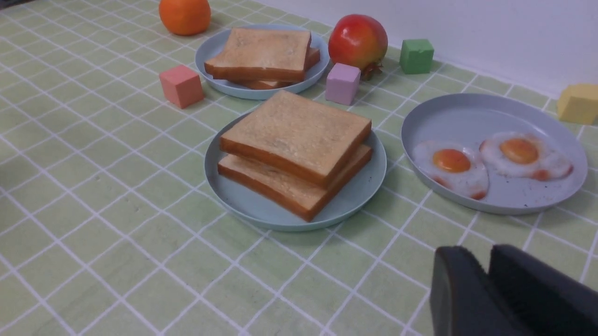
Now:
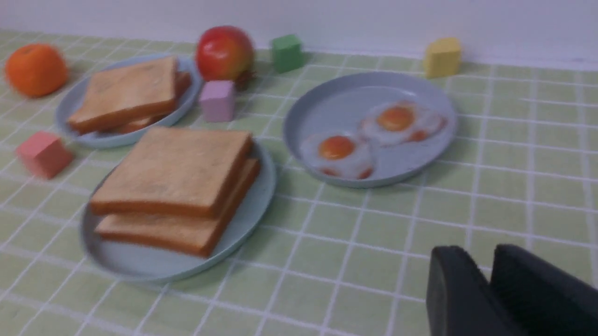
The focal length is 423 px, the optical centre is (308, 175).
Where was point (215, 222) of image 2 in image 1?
[323, 192]
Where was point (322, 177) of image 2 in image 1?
[431, 184]
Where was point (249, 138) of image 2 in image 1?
[369, 126]
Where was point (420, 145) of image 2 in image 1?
[541, 185]
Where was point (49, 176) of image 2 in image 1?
[182, 106]
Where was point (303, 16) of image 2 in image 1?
[447, 26]
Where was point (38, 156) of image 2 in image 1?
[178, 85]
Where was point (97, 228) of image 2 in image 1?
[220, 162]
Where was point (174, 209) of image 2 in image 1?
[292, 168]
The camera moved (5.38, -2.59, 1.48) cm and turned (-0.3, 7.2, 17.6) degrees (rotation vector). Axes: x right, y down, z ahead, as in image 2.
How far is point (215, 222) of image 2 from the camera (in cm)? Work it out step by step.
In image 1: (323, 192)
Lens distortion: small
With the camera's turn undone = (323, 192) rotated by (0.3, -7.2, -17.6) degrees = (275, 193)
Disparity in x = 275 − 215 = 60 px
Pixels from centre = 275 − 308 = -33 px
Depth = (focal length × move right − pixels from centre × move ahead) ÷ disparity = (423 × 5.38 − (-33) × 1.48) ÷ 60 = (2275.74 − (-48.84)) ÷ 60 = 2324.58 ÷ 60 = 38.7 cm
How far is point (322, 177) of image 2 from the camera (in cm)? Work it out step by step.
In image 1: (431, 184)
Lens distortion: small
With the camera's turn undone = (431, 184) rotated by (0.3, -7.2, -17.6) degrees = (373, 153)
Disparity in x = 373 − 322 = 51 px
Pixels from centre = 373 − 308 = 65 px
Depth = (focal length × move right − pixels from centre × move ahead) ÷ disparity = (423 × 5.38 − 65 × 1.48) ÷ 51 = (2275.74 − 96.2) ÷ 51 = 2179.54 ÷ 51 = 42.7 cm
